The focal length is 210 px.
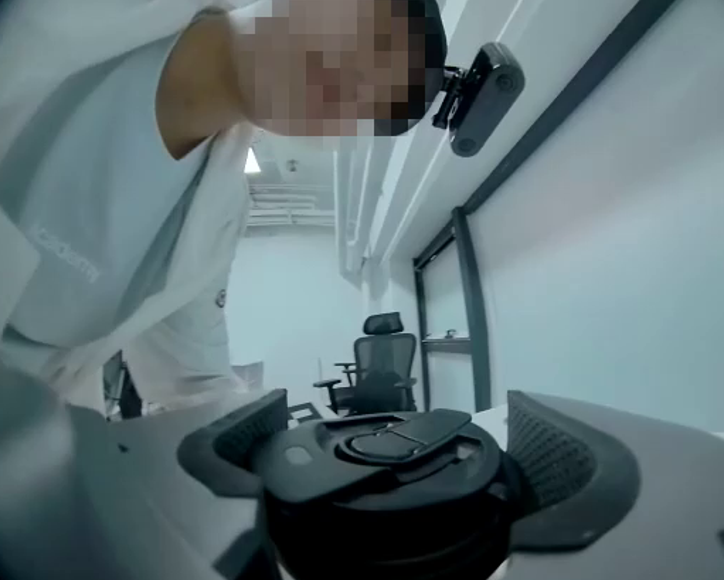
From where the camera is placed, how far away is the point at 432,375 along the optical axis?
185.6cm

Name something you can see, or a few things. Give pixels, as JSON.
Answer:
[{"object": "lid", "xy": [386, 460]}]

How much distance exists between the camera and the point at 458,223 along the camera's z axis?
4.252 ft

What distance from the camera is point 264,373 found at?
2939 mm

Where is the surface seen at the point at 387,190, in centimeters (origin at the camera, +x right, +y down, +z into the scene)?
(19.0, -79.0, 161.1)

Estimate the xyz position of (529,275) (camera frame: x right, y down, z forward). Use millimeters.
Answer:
(779, -69, 829)

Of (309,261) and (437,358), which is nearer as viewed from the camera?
(437,358)

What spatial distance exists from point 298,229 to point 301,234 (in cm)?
11.6

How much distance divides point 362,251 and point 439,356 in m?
1.444

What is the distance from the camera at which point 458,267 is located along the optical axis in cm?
145.5

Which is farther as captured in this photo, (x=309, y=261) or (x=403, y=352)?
(x=309, y=261)

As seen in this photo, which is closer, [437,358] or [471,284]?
[471,284]

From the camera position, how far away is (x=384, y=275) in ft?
8.119

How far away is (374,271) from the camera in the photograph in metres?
2.872

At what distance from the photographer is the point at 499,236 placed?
1.029m

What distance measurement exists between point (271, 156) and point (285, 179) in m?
0.367

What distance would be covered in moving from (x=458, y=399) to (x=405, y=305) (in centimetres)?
103.7

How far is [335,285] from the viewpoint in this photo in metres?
3.308
